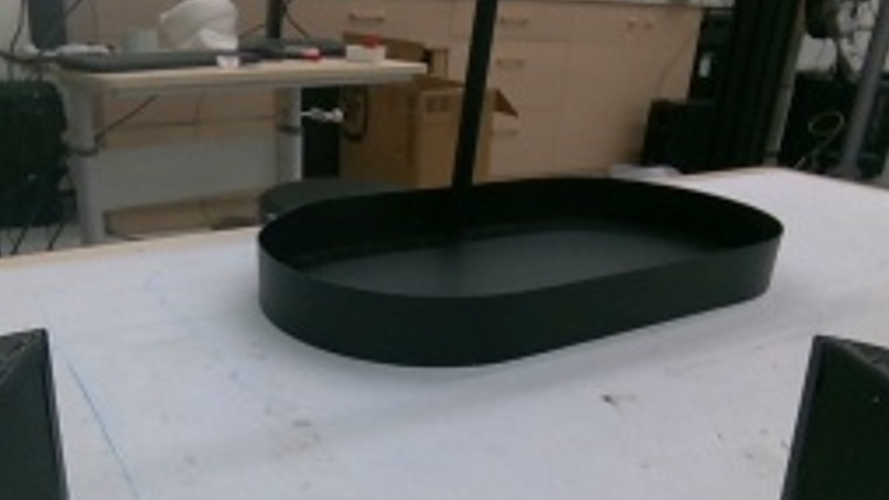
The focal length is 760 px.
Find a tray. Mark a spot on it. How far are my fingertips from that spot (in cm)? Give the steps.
Where the fingertips would meet: at (411, 372), depth ≈ 11.4 cm
Tray: at (512, 267), depth ≈ 41.9 cm
Forward = object depth − fingertip depth = 41.9 − 11.4 = 30.5 cm
Right of the fingertips ≈ 8.2 cm
Down from the fingertips ≈ -3.7 cm
Distance = √(forward² + right² + down²) = √(30.5² + 8.2² + (-3.7)²) = 31.8 cm
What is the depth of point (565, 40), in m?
3.026
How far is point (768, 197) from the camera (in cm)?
59.7
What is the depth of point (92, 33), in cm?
189.9
